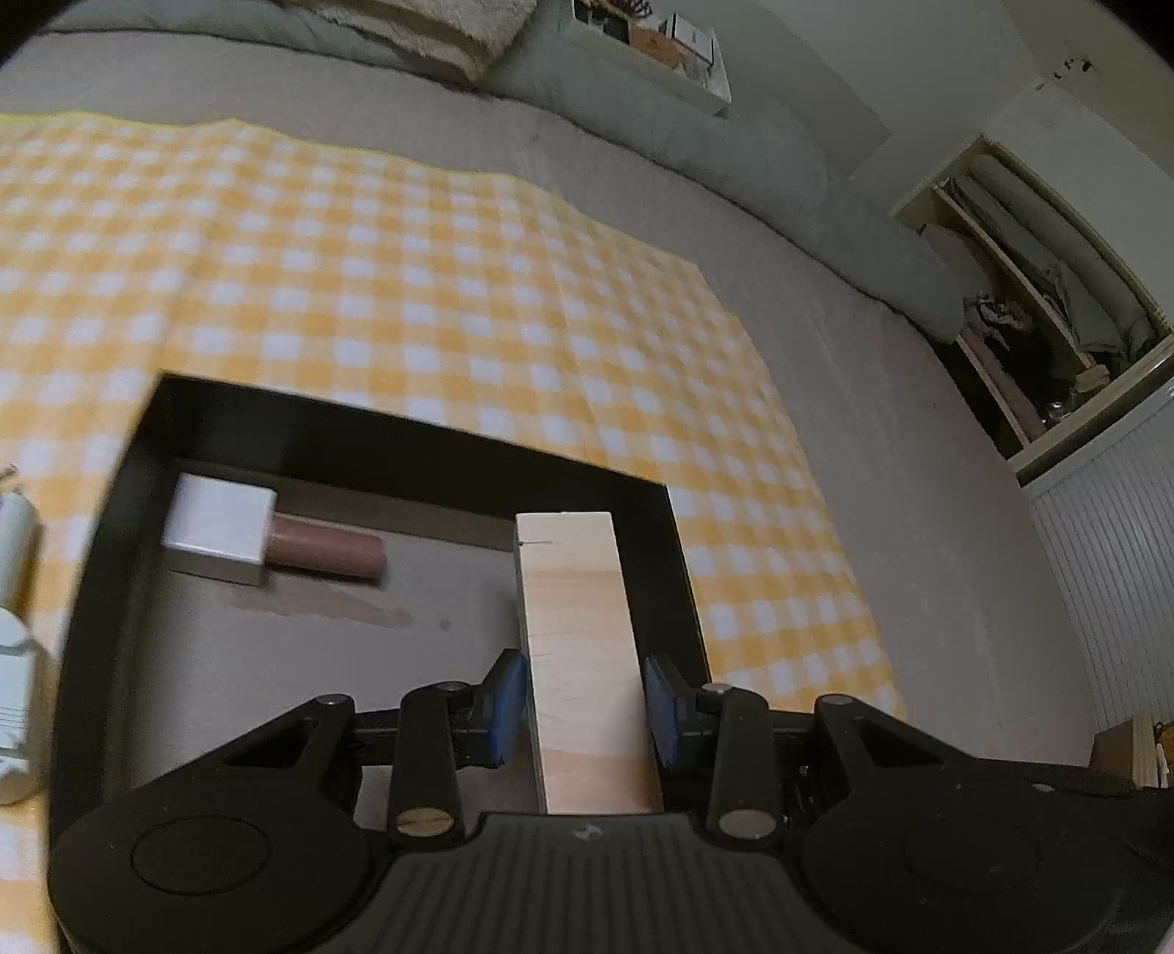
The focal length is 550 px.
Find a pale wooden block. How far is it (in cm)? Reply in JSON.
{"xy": [588, 733], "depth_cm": 12.7}
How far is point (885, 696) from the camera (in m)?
0.352
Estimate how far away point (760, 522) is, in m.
0.365
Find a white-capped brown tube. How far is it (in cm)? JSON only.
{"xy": [299, 544], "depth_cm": 17.7}
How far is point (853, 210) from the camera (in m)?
0.877
